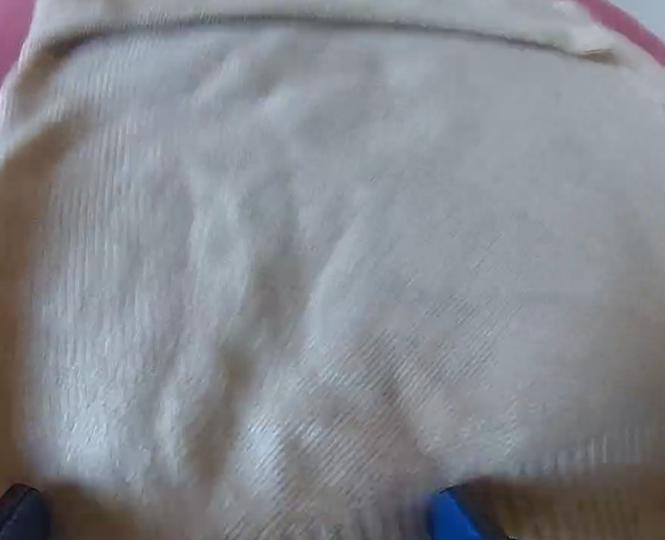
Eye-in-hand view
Compare the spot at pixel x=585, y=257 with the spot at pixel x=445, y=126: which one is closer to the camera?
the spot at pixel x=585, y=257
Is it the case that the spot at pixel x=215, y=483 lies farther from the camera than the spot at pixel x=580, y=109?
nope
In this photo, does the spot at pixel x=243, y=263 lie less than 9 cm from the point the shot was taken from?
nope
What's the depth of the spot at pixel x=310, y=212 in this frame, in cm?
about 15.2 cm
how about the spot at pixel x=564, y=318, is it farther than 8 cm from the camera
yep
Using depth, how far is the spot at pixel x=310, y=212 from the spot at pixel x=215, y=483, in cm?
about 8.8 cm
